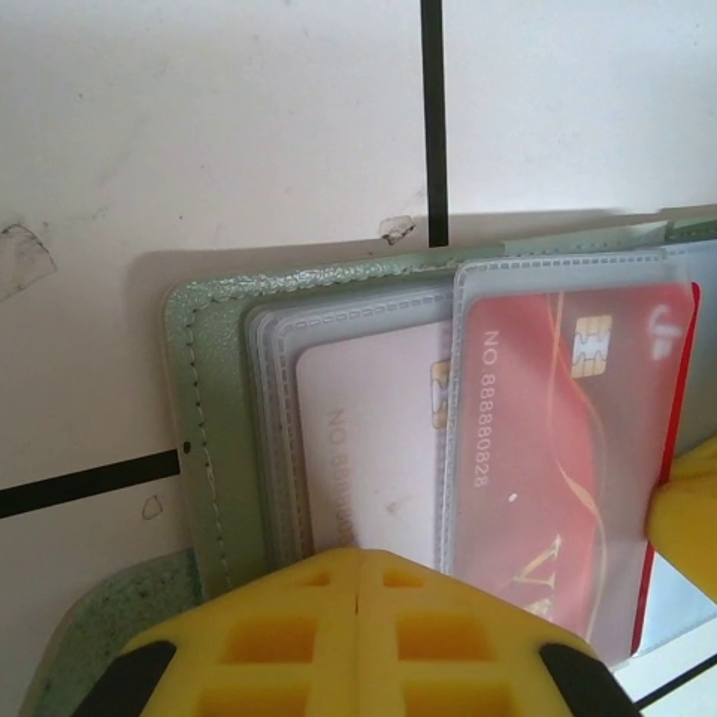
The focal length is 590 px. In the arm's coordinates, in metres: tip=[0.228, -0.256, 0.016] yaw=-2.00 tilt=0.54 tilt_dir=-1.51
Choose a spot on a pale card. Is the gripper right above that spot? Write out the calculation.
Pale card: at (366, 433)
Where the gripper would land: (333, 552)
Offset right in the image ≈ 0.003 m
Offset up in the image ≈ 0.023 m
Image right, in the arm's axes = (cos(yaw), sin(yaw)) = (cos(-2.00), sin(-2.00)) = (-0.416, -0.909)
Image up, in the arm's axes = (-sin(yaw), cos(yaw)) = (0.909, -0.416)
Move = offset right * image right + offset up * image up = 0.003 * (-0.416, -0.909) + 0.023 * (0.909, -0.416) = (0.020, -0.012) m
Target = tip + move = (0.228, -0.256) + (0.020, -0.012) = (0.248, -0.268) m
Length of the move = sqrt(0.020^2 + (-0.012)^2) = 0.023 m
Lined up (within 0.02 m)? 0.023 >= 0.02, so no
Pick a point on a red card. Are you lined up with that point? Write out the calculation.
Red card: at (560, 450)
Where the gripper would land: (333, 552)
Offset right in the image ≈ 0.042 m
Offset up in the image ≈ 0.014 m
Image right, in the arm's axes = (cos(yaw), sin(yaw)) = (cos(-2.00), sin(-2.00)) = (-0.416, -0.909)
Image up, in the arm's axes = (-sin(yaw), cos(yaw)) = (0.909, -0.416)
Move = offset right * image right + offset up * image up = 0.042 * (-0.416, -0.909) + 0.014 * (0.909, -0.416) = (-0.005, -0.044) m
Target = tip + move = (0.228, -0.256) + (-0.005, -0.044) = (0.223, -0.300) m
Length of the move = sqrt((-0.005)^2 + (-0.044)^2) = 0.044 m
Lined up (within 0.02 m)? 0.044 >= 0.02, so no
